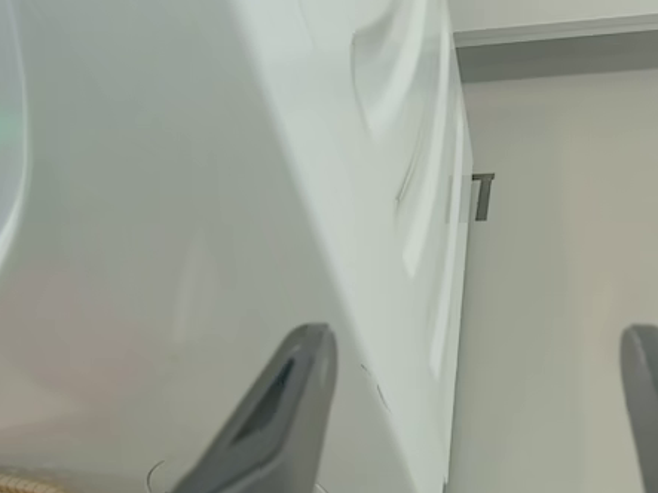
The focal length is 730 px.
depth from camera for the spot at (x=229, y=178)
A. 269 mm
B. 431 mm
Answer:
A
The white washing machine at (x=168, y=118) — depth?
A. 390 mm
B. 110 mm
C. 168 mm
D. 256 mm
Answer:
D
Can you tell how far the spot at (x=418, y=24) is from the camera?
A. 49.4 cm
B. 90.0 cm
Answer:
A
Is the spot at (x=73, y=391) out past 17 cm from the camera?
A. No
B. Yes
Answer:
B
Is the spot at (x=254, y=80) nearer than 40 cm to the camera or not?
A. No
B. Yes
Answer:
B
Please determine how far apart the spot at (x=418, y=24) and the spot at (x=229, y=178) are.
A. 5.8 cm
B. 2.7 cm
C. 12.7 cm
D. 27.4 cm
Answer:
D
